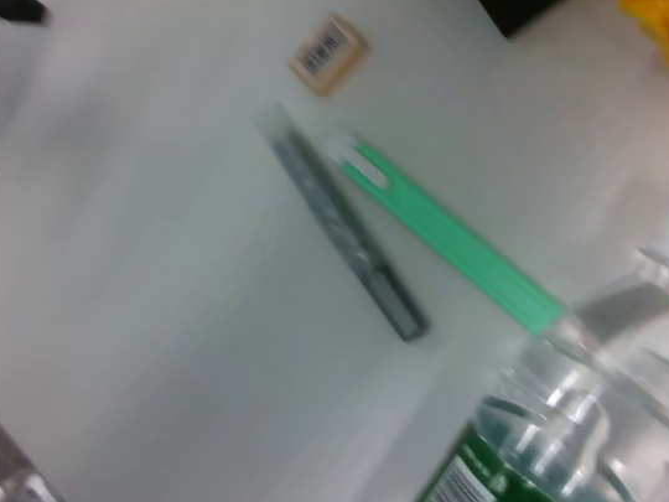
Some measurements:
(1) Need the closer of the eraser at 328,52 and the point at 551,279 to the camera.
Solution: The point at 551,279
(2) Which is nearer to the camera, would you say: the point at 144,361 or the point at 439,208?
Solution: The point at 439,208
(3) Which is farther from the spot the photo was taken from, the point at 185,170 or the point at 662,101?
Solution: The point at 185,170
(4) From where this photo was taken, how far away is the point at 395,405 (inches)?
Solution: 11.6in
(5) In the actual world, the point at 662,101 is how far from the eraser at 328,52 (inches)?
Solution: 5.4in
(6) For this image, determine the depth of the point at 323,81. Answer in inches.
Solution: 12.9in
